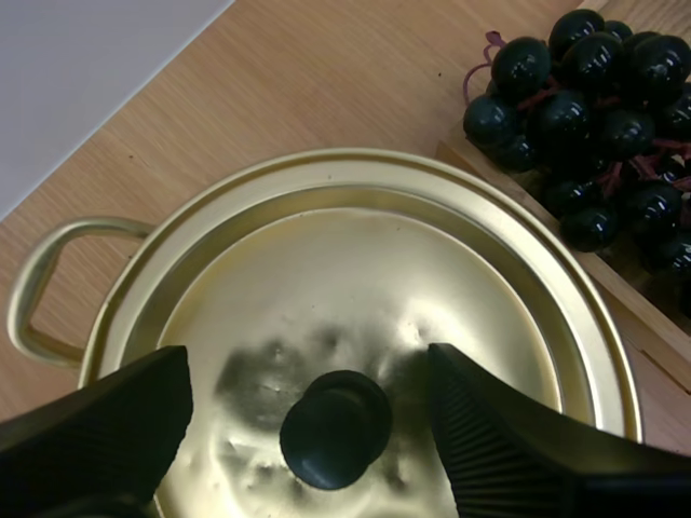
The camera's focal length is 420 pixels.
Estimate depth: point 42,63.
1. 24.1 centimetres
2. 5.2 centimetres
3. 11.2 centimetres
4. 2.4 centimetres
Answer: 1
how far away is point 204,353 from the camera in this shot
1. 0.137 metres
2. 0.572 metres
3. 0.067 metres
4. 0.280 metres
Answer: 1
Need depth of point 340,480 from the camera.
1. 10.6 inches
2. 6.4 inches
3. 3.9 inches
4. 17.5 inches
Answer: 3
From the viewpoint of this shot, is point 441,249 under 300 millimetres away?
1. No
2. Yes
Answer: 2
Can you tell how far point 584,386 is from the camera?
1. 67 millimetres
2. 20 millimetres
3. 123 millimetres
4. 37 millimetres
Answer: 3
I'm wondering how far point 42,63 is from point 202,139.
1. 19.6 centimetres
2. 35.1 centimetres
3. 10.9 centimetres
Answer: 3
